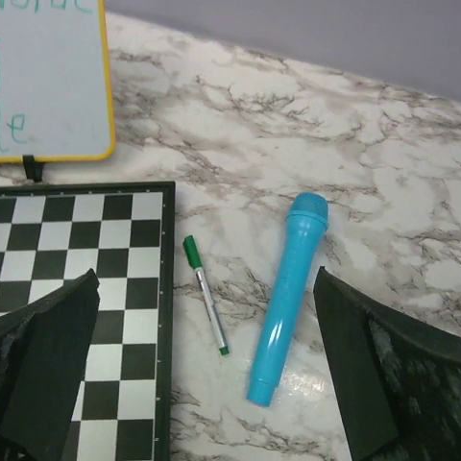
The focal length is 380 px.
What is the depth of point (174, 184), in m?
0.47
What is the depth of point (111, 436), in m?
0.35
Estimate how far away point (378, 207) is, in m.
0.47
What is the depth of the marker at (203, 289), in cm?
42.9
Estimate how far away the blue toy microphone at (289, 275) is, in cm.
40.6
